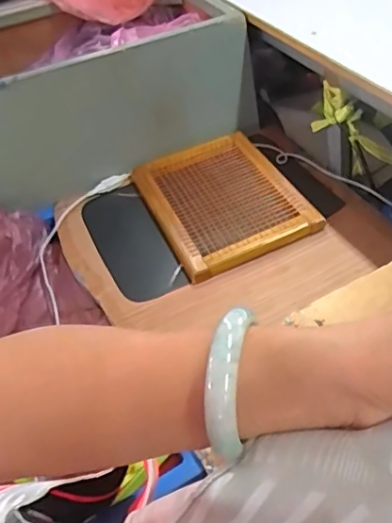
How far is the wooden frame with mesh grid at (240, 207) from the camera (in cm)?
96.1
